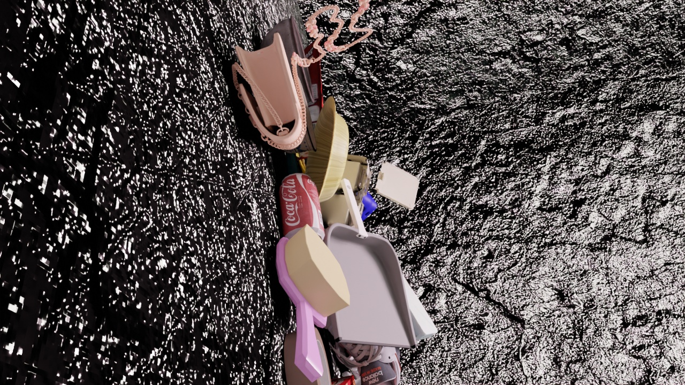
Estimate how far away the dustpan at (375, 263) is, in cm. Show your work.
Edge pixels: (345, 178), (352, 343)
True size ≈ 23.6 cm
Size in pixels = √((352 − 345)² + (343 − 178)²) = 165 px
Focal length ≈ 490 px
Depth = focal length × true size / size in pixels = 490 × 23.6 / 165 = 70.1 cm
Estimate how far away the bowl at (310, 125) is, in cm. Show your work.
Edge pixels: (307, 76), (290, 153)
True size ≈ 11.7 cm
Size in pixels = √((307 − 290)² + (153 − 76)²) = 79 px
Depth = focal length × true size / size in pixels = 490 × 11.7 / 79 = 72.6 cm
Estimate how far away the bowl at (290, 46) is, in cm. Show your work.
Edge pixels: (261, 43), (312, 101)
True size ≈ 13.2 cm
Size in pixels = √((312 − 261)² + (101 − 43)²) = 77 px
Depth = focal length × true size / size in pixels = 490 × 13.2 / 77 = 84.0 cm
